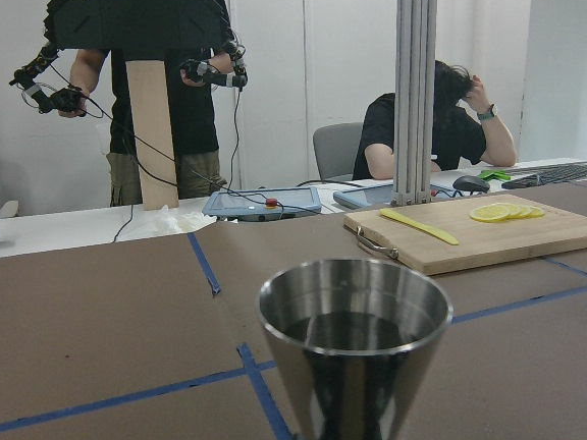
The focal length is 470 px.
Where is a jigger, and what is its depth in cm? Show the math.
Position in the image: (356, 397)
Endpoints: (272, 353), (432, 353)
Size in pixels = 432 - 272 = 160 px
Real size ≈ 6.4 cm
Distance from the camera = focal length · real size / size in pixels = 470 · 6.4 / 160 = 18.8 cm
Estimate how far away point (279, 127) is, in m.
2.761
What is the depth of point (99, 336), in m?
0.446
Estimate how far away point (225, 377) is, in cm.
37.8
